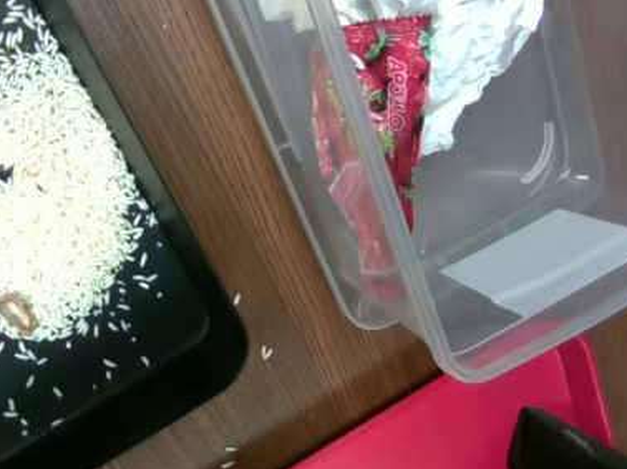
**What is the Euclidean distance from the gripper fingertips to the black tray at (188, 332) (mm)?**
approx 190 millimeters

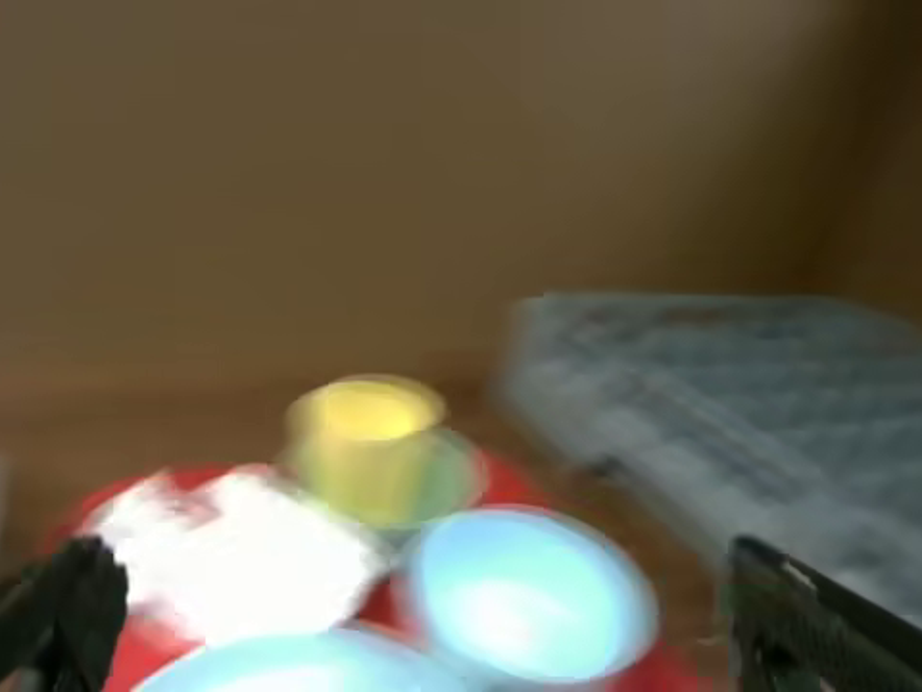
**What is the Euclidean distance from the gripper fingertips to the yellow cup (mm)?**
approx 315 millimeters

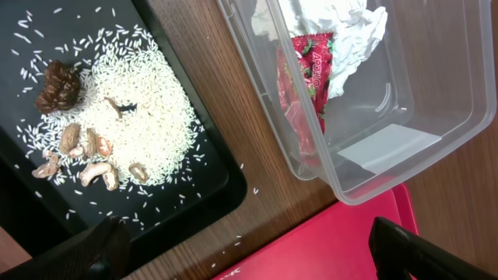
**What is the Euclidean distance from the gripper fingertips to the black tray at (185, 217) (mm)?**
approx 198 millimeters

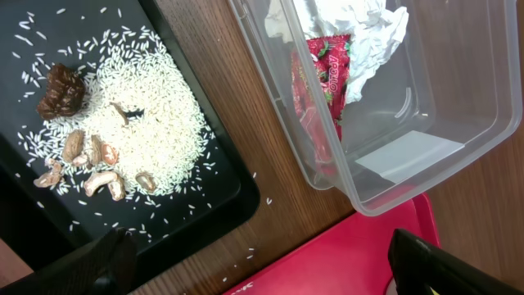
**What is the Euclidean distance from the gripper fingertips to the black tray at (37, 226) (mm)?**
approx 238 millimeters

